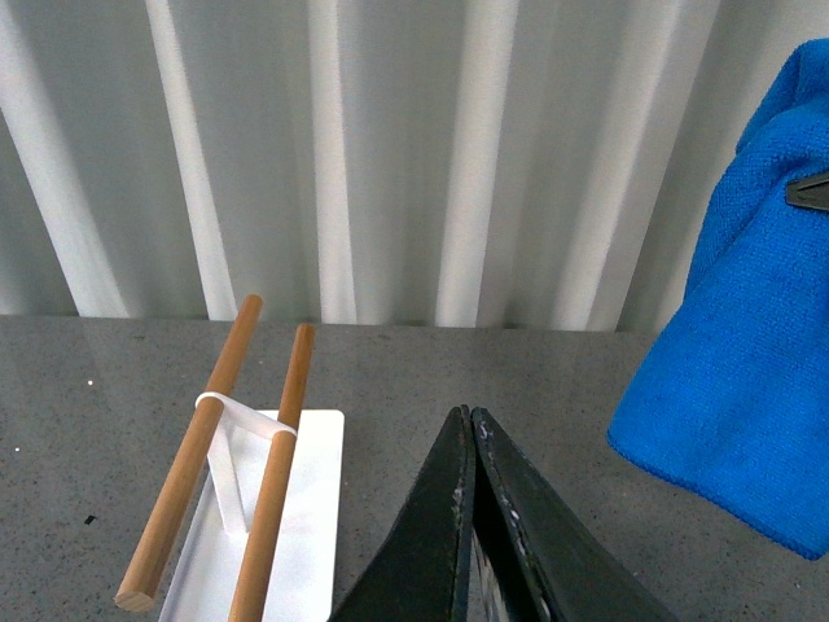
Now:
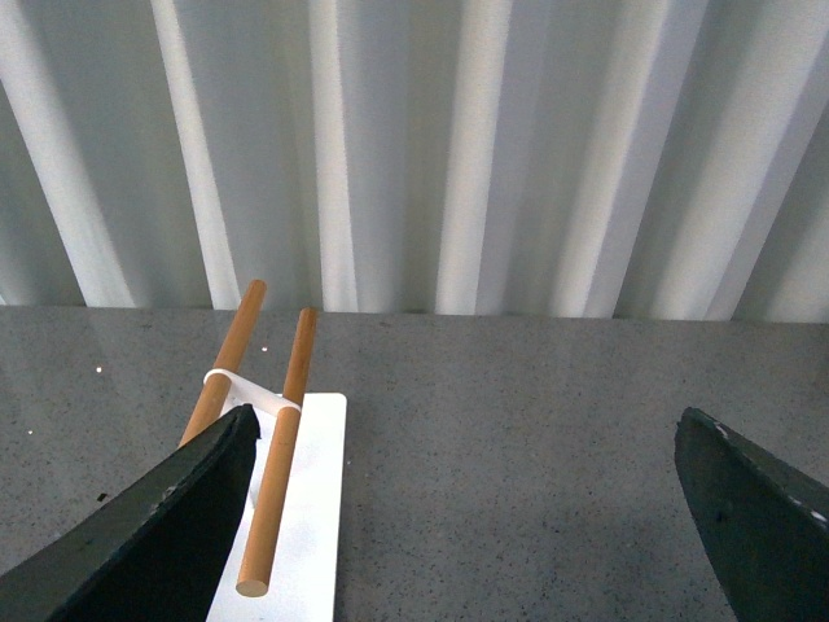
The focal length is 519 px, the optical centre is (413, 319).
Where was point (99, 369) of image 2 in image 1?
[90, 383]
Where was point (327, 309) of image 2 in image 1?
[325, 320]
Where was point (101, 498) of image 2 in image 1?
[89, 520]
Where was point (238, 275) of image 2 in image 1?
[235, 285]
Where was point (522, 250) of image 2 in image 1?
[524, 262]
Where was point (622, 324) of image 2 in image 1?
[626, 338]
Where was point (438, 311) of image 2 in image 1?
[438, 323]
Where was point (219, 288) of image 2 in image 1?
[215, 298]
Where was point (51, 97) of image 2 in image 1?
[43, 104]
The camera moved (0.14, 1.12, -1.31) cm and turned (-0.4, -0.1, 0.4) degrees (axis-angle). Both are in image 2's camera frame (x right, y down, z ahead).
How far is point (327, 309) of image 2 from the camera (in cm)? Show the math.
Match in image 1: (325, 320)
Lens distortion: small
With the camera's turn undone = (325, 320) rotated by (0.4, 0.1, -0.4) degrees = (326, 317)
Shift in y = 317 − 309 = 8 px, too small to triangulate
Depth ≈ 67.6 cm
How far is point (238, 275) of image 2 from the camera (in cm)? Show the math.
Match in image 1: (235, 285)
Lens distortion: small
With the camera's turn undone = (235, 285) rotated by (0.4, 0.1, -0.4) degrees = (236, 283)
Shift in y = 283 − 275 = 8 px, too small to triangulate
Depth ≈ 61.4 cm
